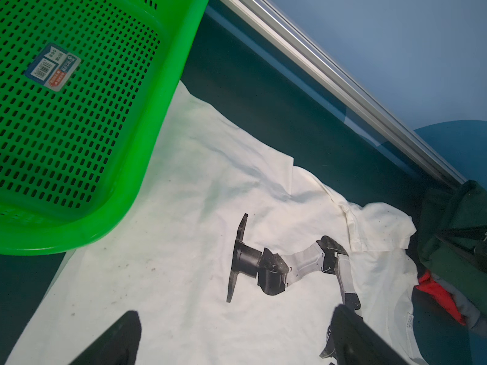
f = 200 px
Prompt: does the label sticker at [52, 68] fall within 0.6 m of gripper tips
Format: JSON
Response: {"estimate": true}

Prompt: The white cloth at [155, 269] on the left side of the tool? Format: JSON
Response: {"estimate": true}

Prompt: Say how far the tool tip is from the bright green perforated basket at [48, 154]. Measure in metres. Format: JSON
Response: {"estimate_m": 0.252}

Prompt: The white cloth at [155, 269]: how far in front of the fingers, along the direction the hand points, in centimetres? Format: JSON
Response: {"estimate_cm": 12.0}

